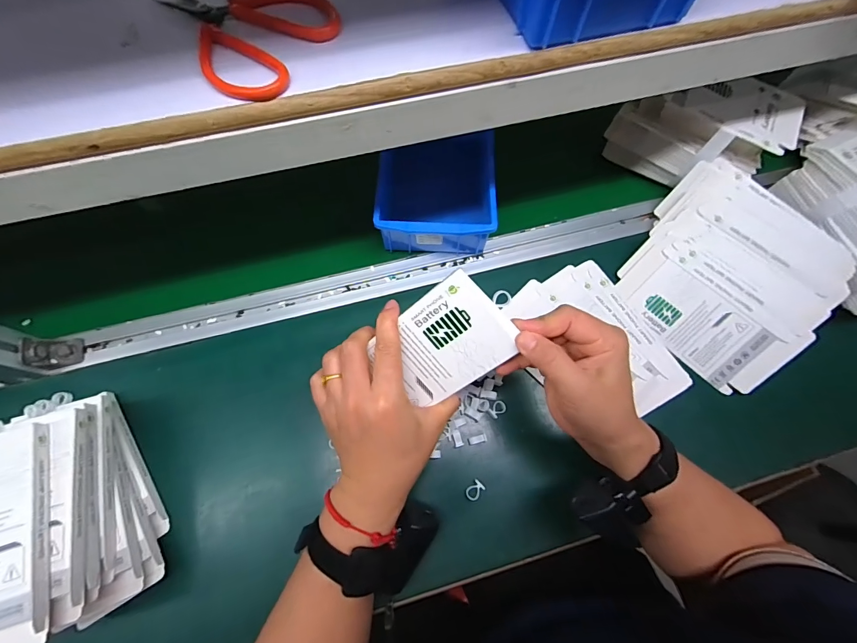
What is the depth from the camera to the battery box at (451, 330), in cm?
29.5
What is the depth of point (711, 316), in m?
0.418
